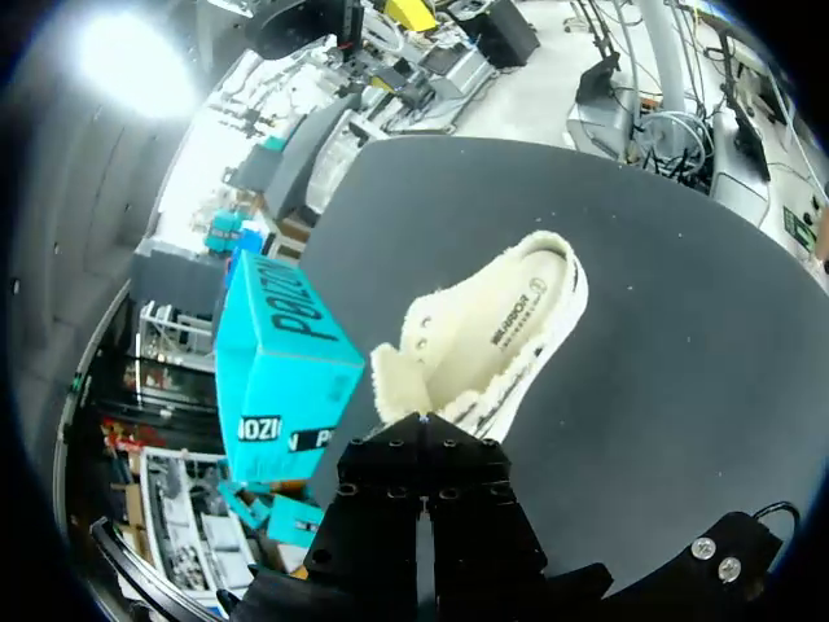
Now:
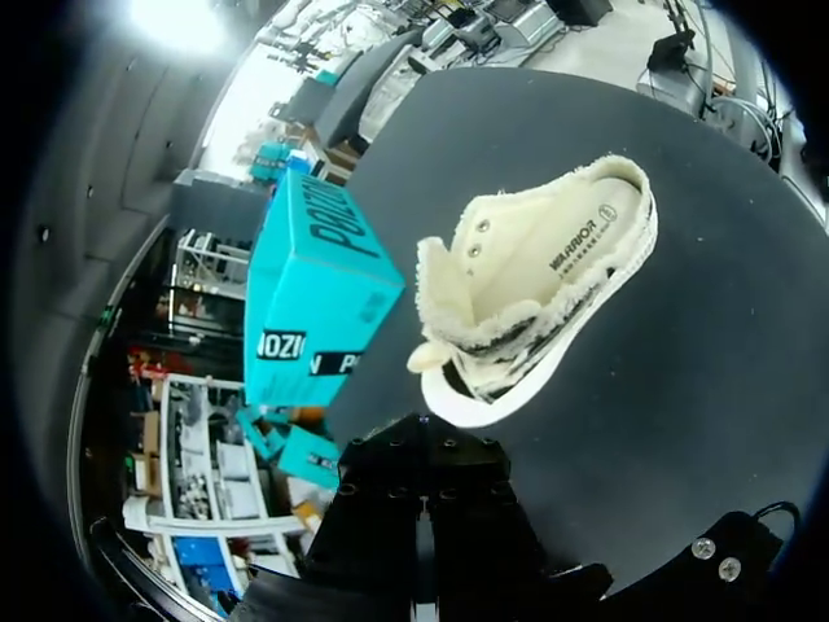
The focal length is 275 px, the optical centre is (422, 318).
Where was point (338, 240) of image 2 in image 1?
[299, 328]
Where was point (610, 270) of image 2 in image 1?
[538, 350]
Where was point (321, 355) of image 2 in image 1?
[298, 434]
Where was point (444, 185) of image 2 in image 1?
[391, 265]
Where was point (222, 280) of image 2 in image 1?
[185, 351]
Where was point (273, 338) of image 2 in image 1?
[252, 423]
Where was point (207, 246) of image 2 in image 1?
[169, 317]
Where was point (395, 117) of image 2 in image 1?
[341, 190]
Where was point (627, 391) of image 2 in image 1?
[576, 435]
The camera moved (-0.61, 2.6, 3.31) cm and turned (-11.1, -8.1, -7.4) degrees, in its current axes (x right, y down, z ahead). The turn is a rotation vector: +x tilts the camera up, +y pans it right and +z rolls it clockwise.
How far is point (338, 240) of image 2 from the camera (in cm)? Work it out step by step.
Same point in image 1: (299, 328)
Lens distortion: too large to triangulate
Depth by eye ≈ 33.9 cm
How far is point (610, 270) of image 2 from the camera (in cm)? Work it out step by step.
Same point in image 1: (538, 350)
Lens distortion: too large to triangulate
Depth by eye ≈ 11.9 cm
